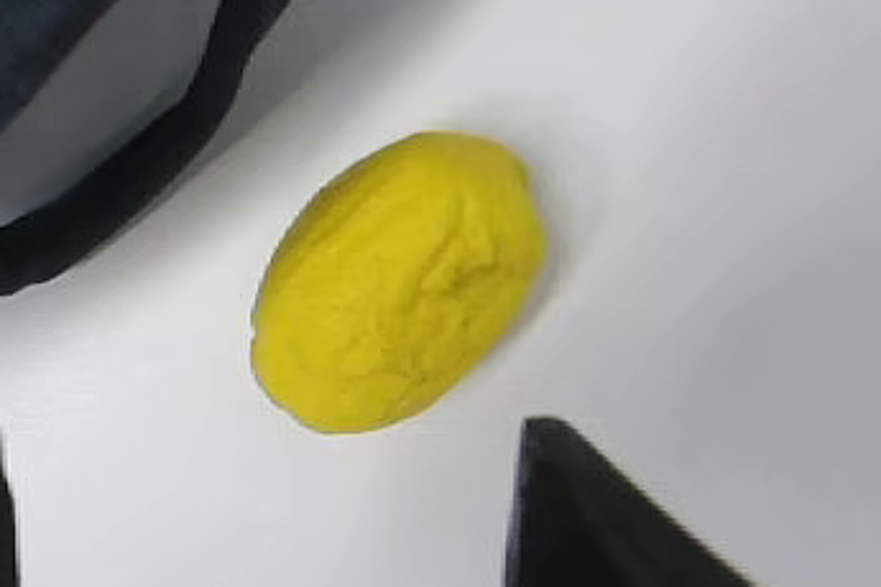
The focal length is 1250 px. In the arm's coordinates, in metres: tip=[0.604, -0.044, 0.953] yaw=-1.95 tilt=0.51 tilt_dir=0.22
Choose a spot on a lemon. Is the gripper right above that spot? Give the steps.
Lemon: at (402, 284)
Spot straight below the gripper: (433, 372)
Offset right in the picture ≈ -0.004 m
Offset up in the picture ≈ 0.017 m
Picture right, in the arm's axes = (cos(yaw), sin(yaw)) = (cos(-1.95), sin(-1.95)) = (-0.370, -0.929)
Picture up, in the arm's axes = (-sin(yaw), cos(yaw)) = (0.929, -0.370)
Move = offset right · picture right + offset up · picture up = -0.004 · (-0.370, -0.929) + 0.017 · (0.929, -0.370) = (0.017, -0.003) m
Goal = tip + move = (0.604, -0.044) + (0.017, -0.003) = (0.621, -0.047) m
Length of the move = √(0.017² + (-0.003)²) = 0.017 m
Lined up (within 0.02 m)? 0.017 < 0.02, so yes
